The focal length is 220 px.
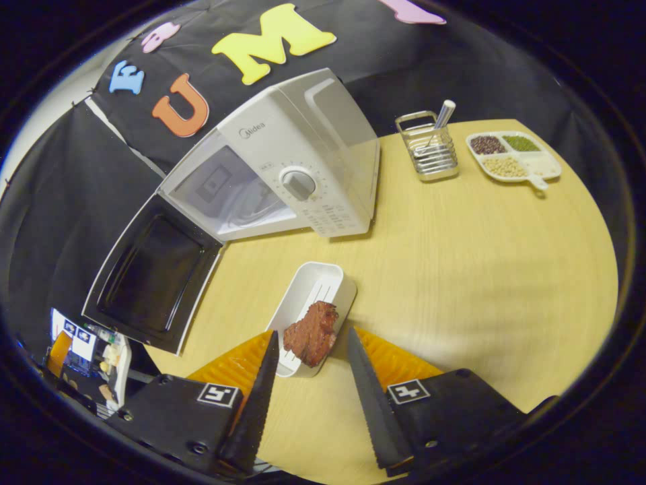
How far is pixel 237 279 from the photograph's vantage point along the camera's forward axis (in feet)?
1.407

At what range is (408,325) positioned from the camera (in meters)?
0.216

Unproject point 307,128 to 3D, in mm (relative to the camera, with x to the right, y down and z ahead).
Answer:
(-13, -137, 199)

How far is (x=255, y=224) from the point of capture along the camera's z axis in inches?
18.06

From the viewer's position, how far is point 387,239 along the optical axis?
316 millimetres

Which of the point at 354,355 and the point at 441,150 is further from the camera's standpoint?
the point at 441,150

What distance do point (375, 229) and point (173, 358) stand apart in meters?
0.585

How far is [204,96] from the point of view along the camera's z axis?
1.779 ft

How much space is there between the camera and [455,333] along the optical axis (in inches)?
7.06

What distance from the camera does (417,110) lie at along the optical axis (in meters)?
0.470

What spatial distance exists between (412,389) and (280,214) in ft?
1.332

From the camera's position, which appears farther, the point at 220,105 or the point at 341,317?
the point at 220,105

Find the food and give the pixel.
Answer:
[310,333]

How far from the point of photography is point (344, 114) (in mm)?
284

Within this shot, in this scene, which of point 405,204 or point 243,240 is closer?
point 405,204

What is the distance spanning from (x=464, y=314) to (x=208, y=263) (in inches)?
21.05

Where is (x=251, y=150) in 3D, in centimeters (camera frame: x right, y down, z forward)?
(-8.0, -12.1, 21.8)

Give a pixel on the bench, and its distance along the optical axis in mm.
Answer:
(476, 269), 212 mm

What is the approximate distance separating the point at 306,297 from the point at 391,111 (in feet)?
2.016
